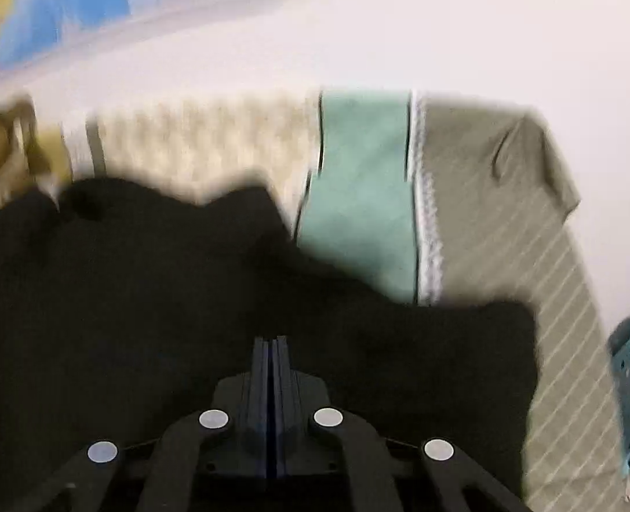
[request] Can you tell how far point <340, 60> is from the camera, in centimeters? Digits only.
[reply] 29.9
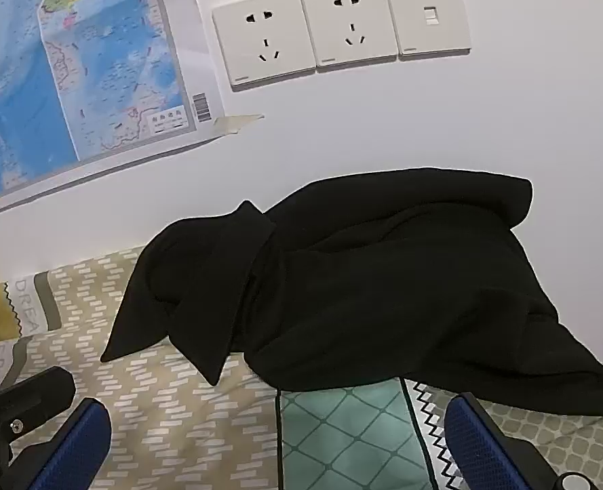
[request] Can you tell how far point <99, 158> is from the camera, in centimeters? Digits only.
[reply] 38.2
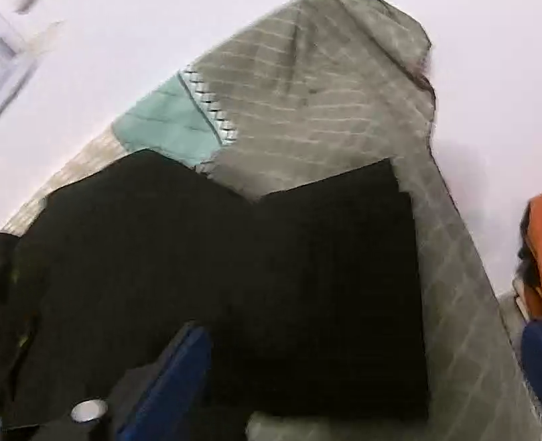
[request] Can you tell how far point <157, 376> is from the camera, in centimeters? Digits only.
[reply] 9.0
